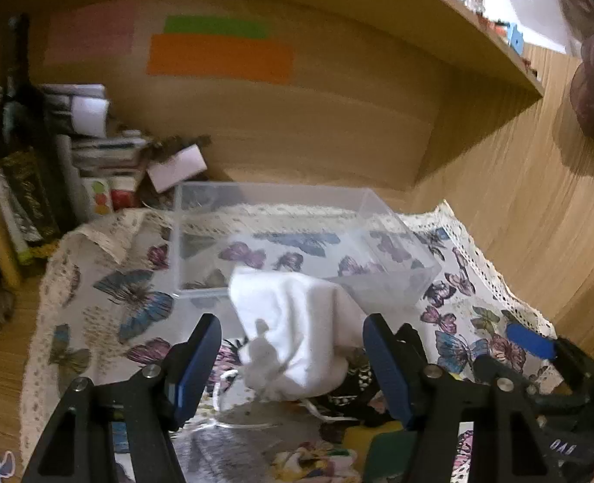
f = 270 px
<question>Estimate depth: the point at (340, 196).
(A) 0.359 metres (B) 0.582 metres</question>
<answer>(A)</answer>
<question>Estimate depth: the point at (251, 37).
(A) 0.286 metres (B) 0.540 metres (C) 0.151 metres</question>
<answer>(A)</answer>
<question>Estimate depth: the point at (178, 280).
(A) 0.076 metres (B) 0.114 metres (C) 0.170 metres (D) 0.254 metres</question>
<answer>(C)</answer>
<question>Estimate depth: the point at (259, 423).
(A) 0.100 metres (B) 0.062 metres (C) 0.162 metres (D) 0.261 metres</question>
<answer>(C)</answer>
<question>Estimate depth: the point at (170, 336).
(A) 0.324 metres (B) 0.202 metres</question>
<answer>(B)</answer>
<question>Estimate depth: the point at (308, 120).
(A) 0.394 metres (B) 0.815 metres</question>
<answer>(A)</answer>
